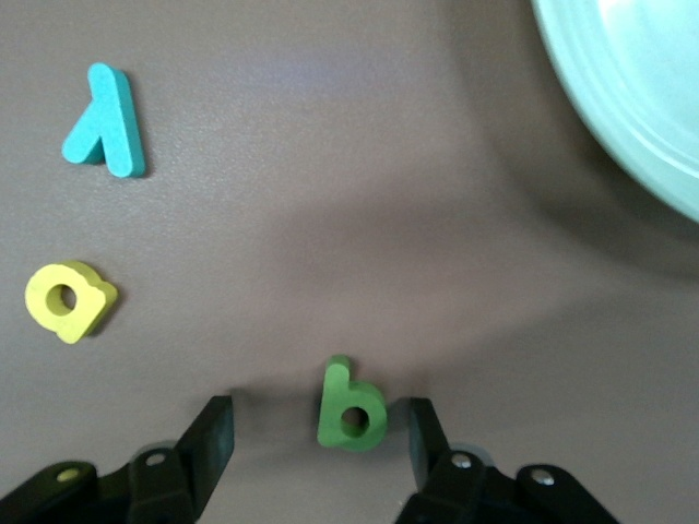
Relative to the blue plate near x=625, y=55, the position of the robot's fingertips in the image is lower.
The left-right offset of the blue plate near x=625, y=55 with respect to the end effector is 9.0 centimeters right.
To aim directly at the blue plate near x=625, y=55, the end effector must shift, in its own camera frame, up.
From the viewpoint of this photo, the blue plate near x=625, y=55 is 12.2 centimeters away.
